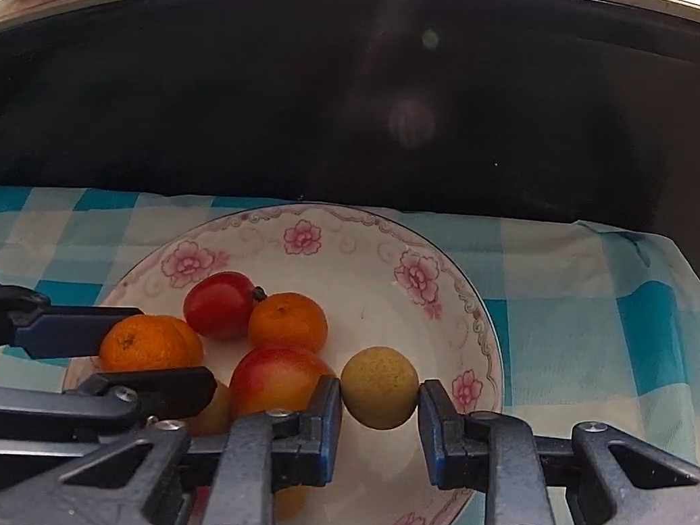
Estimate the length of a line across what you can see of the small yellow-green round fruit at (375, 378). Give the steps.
Real size ≈ 2.4 cm
Endpoints: (361, 350), (399, 425)
Size in the image = sqrt((399 - 361)^2 + (425 - 350)^2) = 84 px
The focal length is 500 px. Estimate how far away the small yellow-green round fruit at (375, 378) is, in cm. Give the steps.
Depth = focal length * real size / size in the image = 500 * 2.4 / 84 = 14.3 cm
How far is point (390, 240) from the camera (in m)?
0.222
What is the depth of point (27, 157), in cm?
28.8
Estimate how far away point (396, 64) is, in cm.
20.1
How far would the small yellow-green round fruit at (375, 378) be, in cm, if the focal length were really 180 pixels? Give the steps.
Depth = focal length * real size / size in the image = 180 * 2.4 / 84 = 5.1 cm
